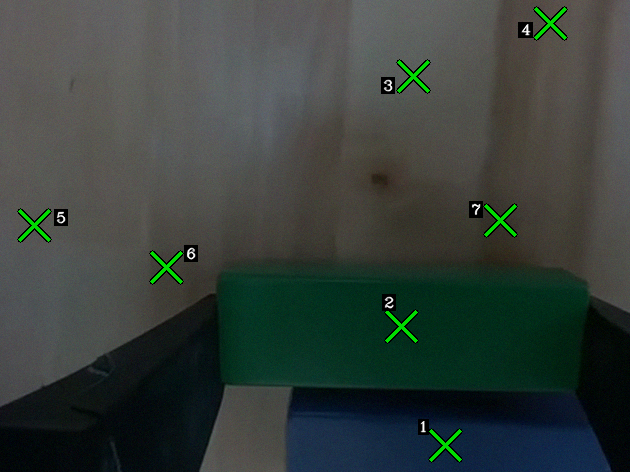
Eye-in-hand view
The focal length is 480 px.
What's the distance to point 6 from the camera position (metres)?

~0.116 m

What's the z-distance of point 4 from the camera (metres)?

~0.099 m

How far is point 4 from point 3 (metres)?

~0.031 m

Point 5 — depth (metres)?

~0.117 m

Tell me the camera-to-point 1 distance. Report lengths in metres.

~0.096 m

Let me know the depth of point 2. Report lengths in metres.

~0.092 m

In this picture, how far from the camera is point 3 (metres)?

~0.103 m

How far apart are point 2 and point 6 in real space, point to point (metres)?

~0.058 m

